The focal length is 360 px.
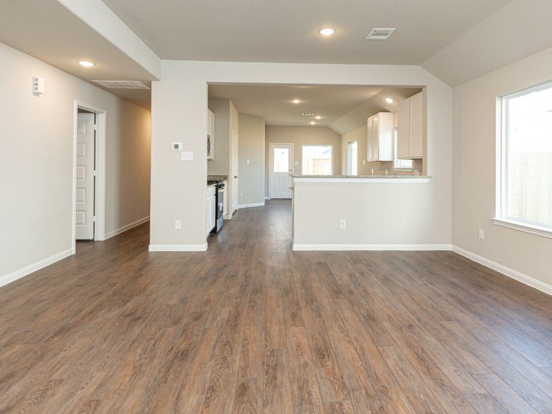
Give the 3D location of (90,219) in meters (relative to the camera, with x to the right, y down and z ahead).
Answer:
(-2.86, 0.19, 5.61)

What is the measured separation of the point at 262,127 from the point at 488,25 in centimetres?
731

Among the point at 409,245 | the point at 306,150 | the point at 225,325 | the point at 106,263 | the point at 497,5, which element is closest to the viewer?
the point at 225,325

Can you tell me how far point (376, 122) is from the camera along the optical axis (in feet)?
23.2

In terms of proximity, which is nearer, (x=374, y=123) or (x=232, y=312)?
(x=232, y=312)

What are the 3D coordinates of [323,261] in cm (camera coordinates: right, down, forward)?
(59, 66, 439)

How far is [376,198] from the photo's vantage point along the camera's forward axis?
16.4ft

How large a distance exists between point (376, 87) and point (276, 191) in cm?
770

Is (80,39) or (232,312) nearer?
(232,312)

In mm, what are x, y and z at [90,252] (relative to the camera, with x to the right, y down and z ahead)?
(-2444, 604, 4797)

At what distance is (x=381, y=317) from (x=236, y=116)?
23.5ft

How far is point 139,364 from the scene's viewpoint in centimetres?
197

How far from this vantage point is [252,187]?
1043 centimetres

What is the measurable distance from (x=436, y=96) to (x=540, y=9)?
6.68 ft

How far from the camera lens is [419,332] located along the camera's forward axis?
2.36 m

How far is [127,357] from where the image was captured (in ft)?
6.74

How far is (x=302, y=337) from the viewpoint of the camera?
90.6 inches

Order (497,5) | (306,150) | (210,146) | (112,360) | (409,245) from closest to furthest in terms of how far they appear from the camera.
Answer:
(112,360), (497,5), (409,245), (210,146), (306,150)

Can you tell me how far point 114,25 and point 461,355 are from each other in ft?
12.5

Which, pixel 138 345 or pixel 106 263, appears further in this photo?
pixel 106 263

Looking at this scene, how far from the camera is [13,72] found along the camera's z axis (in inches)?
138

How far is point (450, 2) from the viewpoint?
303cm

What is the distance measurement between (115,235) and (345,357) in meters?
5.05
